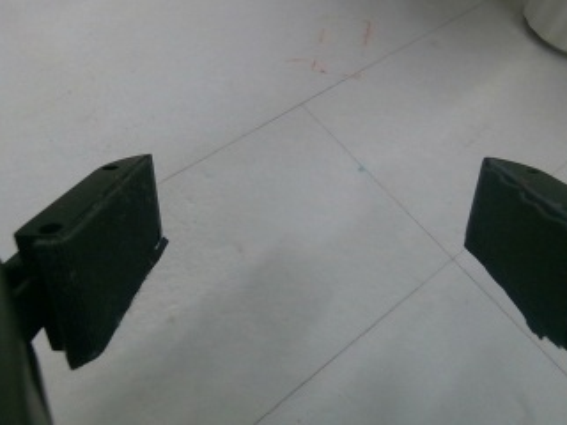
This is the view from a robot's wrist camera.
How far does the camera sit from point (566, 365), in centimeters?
12.4cm.
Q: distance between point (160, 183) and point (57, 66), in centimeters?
8.8cm.
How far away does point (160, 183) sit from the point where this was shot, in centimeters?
15.5cm.
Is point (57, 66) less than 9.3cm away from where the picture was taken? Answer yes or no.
No.
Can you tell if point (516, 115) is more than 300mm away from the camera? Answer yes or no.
No.
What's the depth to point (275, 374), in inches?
4.8in.
